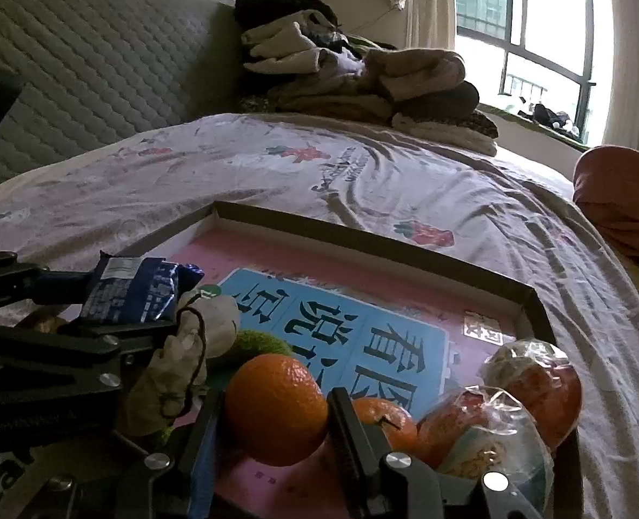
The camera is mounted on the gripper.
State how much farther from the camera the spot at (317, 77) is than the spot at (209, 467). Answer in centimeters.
104.0cm

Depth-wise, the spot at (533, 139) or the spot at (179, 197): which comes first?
The spot at (179, 197)

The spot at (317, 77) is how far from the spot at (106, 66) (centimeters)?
73.4cm

